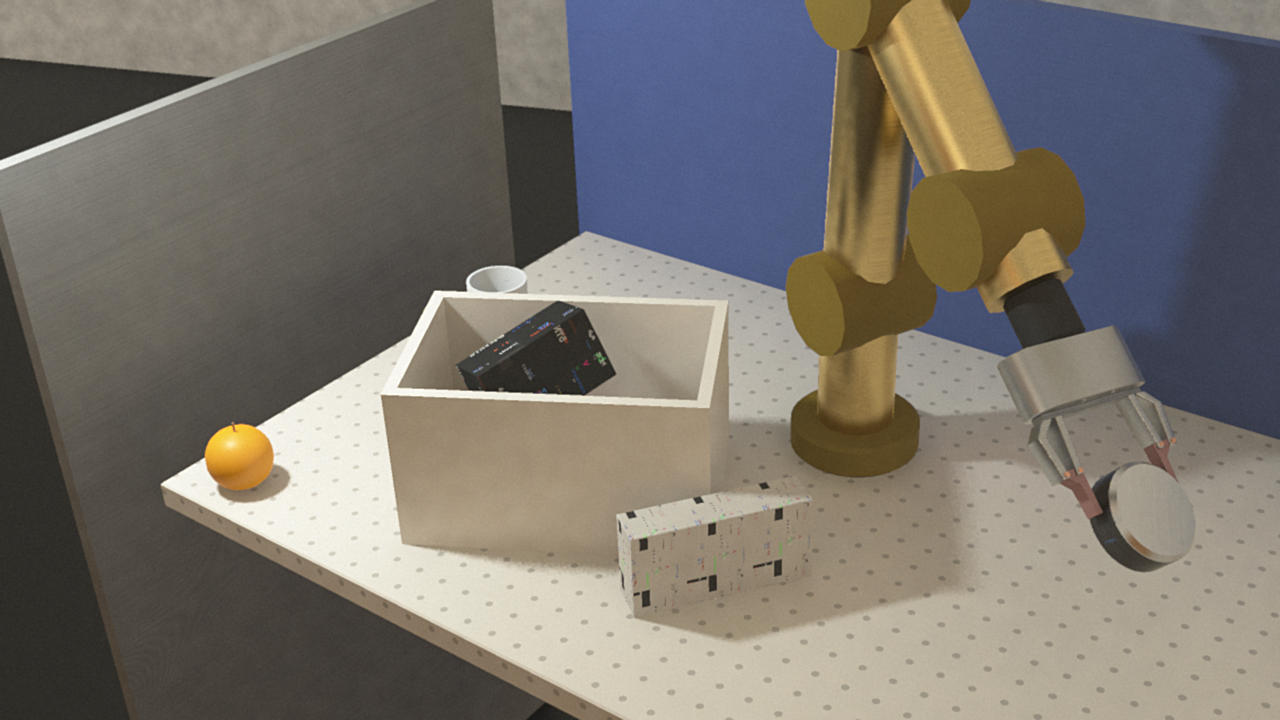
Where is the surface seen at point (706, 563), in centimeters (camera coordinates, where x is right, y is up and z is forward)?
(5.9, -18.2, 137.0)

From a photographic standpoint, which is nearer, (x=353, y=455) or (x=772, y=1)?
(x=353, y=455)

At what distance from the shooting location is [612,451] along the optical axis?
1393 mm

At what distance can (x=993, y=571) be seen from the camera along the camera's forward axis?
1414 millimetres

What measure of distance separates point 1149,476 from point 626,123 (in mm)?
913

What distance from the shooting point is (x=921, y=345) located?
5.813ft

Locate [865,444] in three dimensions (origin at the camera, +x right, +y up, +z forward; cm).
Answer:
(22.6, -8.5, 153.8)

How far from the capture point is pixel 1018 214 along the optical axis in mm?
1257

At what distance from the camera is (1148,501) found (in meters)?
1.22

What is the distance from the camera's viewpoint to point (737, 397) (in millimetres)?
1689

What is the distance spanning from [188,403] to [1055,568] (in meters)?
0.99

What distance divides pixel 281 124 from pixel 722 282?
567 millimetres

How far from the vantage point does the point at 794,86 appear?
69.17 inches

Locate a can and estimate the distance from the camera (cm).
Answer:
(1143, 517), 120.9 cm

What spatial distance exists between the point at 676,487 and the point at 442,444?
0.719ft

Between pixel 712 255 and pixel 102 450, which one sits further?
pixel 712 255

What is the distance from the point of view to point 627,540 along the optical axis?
1.34 m
